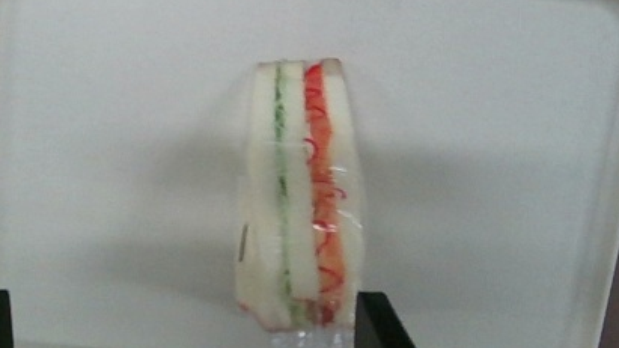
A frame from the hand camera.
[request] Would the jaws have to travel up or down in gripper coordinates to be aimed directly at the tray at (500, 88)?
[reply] Up.
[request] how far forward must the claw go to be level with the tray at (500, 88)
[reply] About 7.0 in.
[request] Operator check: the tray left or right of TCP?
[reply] Right.
